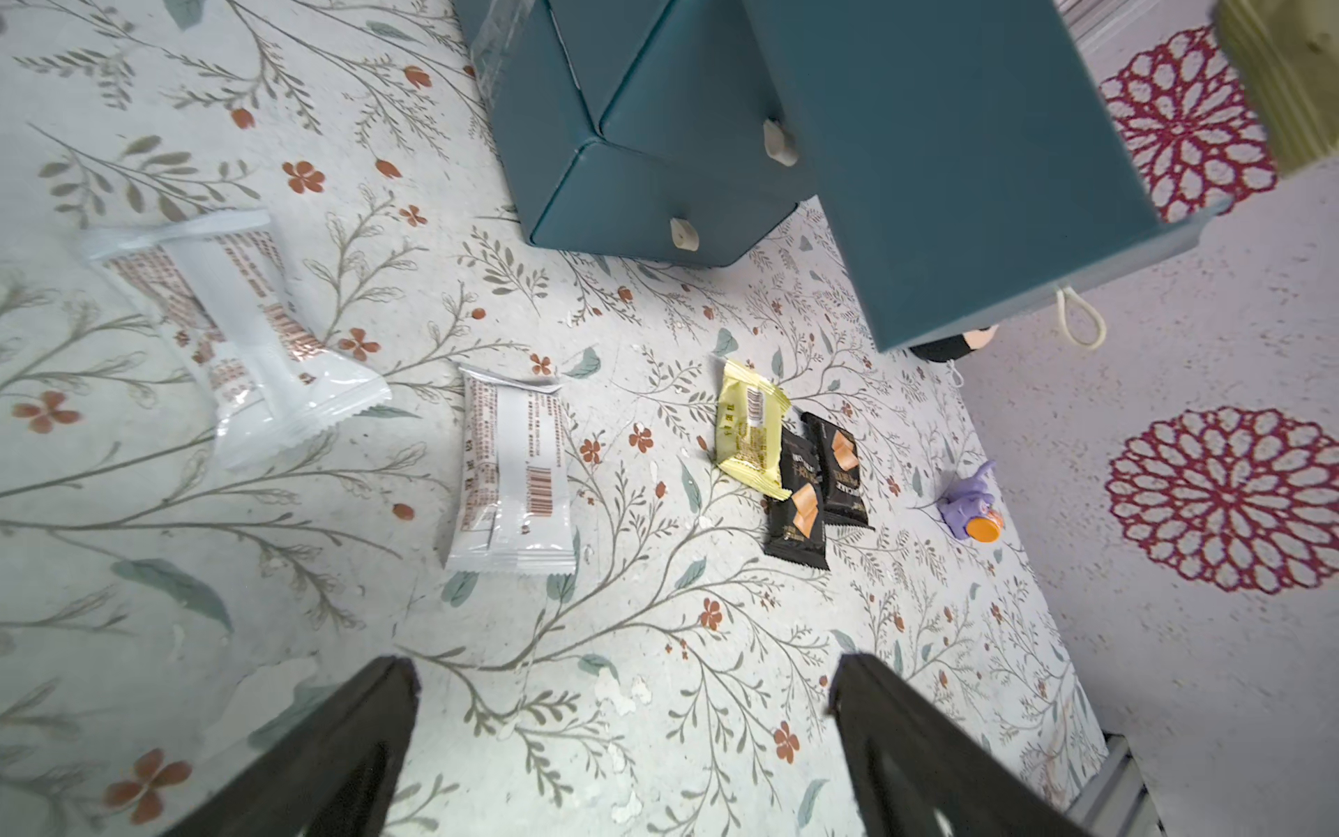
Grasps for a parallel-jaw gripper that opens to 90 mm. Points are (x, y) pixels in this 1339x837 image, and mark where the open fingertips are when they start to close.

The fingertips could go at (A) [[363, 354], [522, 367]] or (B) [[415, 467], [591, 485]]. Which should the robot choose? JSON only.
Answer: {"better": "B", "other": "slips"}

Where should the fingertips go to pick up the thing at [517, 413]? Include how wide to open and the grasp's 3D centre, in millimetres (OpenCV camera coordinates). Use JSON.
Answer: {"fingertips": [[435, 460], [577, 476]], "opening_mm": 65, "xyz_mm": [-55, 23, 207]}

